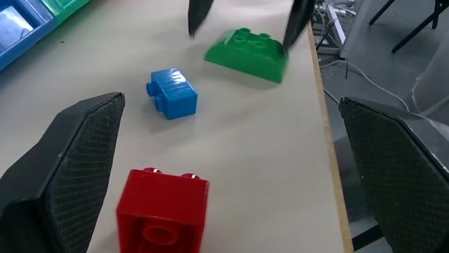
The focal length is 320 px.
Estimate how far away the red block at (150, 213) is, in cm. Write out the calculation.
Actual size ~ 3.1 cm
Endpoints: (117, 208), (204, 222)
Size in the image = sqrt((204 - 117)**2 + (222 - 208)**2) = 88 px
Distance from the camera = focal length * actual size / size in the image = 320 * 3.1 / 88 = 11.3 cm
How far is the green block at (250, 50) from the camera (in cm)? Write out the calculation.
Actual size ~ 5.4 cm
Endpoints: (218, 41), (286, 62)
Size in the image = sqrt((286 - 218)**2 + (62 - 41)**2) = 71 px
Distance from the camera = focal length * actual size / size in the image = 320 * 5.4 / 71 = 24.3 cm
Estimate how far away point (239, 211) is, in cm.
14.8
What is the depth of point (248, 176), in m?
0.166
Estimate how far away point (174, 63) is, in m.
0.249
